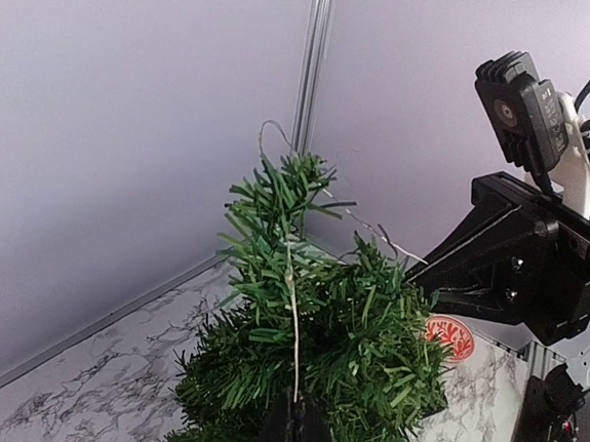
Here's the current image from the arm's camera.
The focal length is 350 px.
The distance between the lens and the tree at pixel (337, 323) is 14.9 centimeters.
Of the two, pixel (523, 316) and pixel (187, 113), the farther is pixel (187, 113).
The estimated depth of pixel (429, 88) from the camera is 64.2 centimeters.
